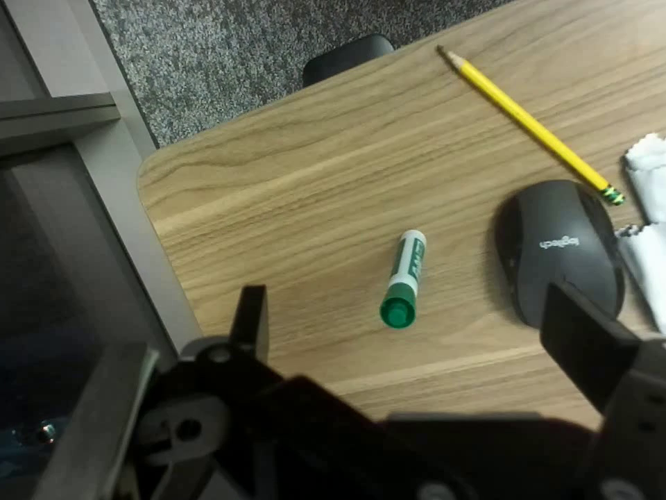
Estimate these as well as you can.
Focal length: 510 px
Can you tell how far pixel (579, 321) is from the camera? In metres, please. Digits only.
0.143

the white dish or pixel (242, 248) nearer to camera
no white dish in this image

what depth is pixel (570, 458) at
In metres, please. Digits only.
0.089

